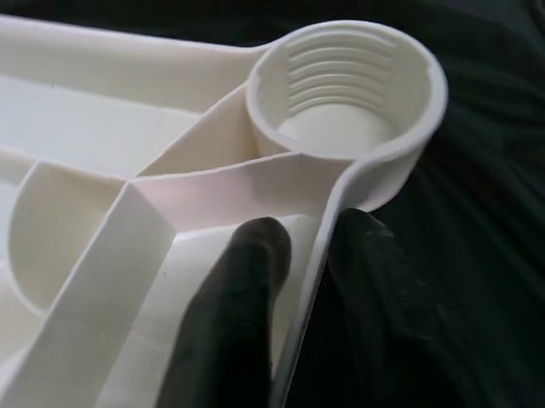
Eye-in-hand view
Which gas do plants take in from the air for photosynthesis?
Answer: Carbon dioxide
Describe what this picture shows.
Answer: Dark gripper fingers straddle a thin wall of a white plastic piece with several compartments and a round ribbed holder, against a dark cloth-like background.
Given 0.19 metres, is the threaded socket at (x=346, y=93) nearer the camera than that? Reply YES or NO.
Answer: YES.
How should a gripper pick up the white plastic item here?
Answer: Pinch a thin wall gently and keep it level
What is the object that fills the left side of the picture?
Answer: A white compartmented plastic tray
